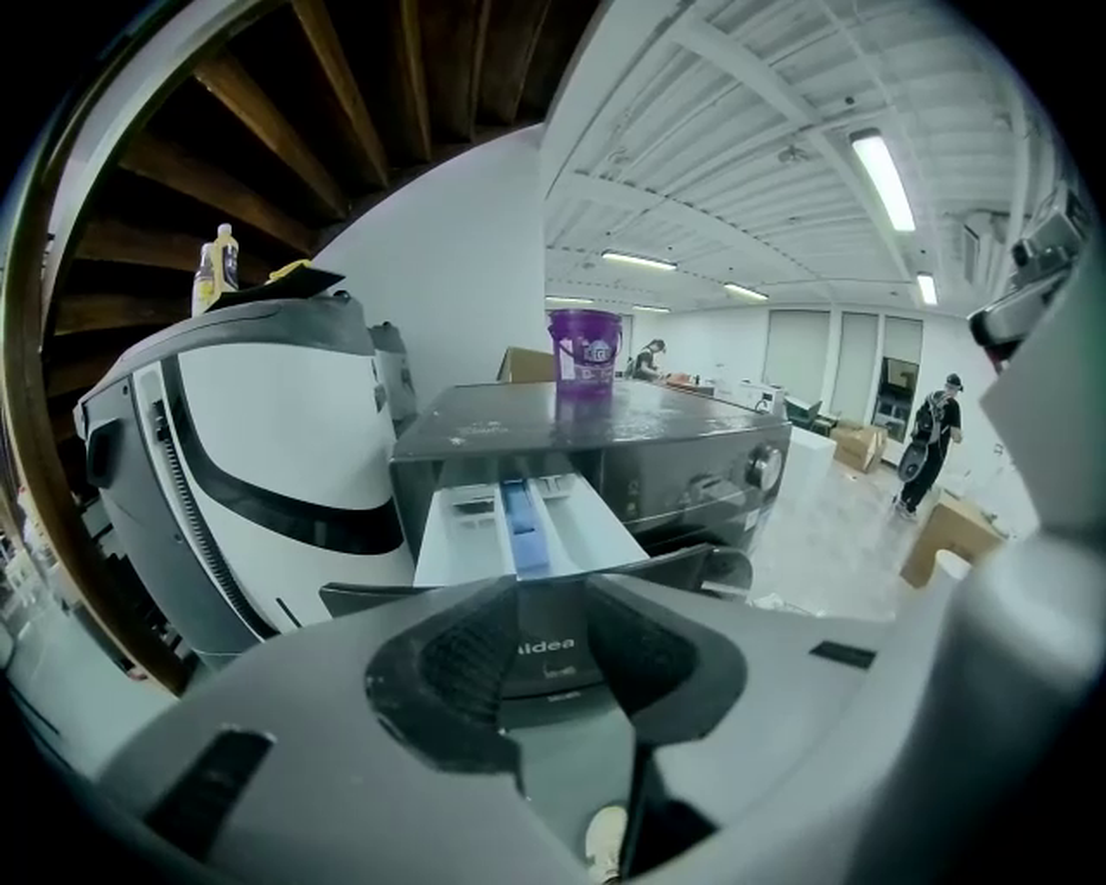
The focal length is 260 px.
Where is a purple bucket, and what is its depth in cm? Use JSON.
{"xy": [584, 336], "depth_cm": 53.1}
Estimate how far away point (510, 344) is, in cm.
158.2
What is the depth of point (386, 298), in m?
1.231
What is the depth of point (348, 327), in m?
0.402
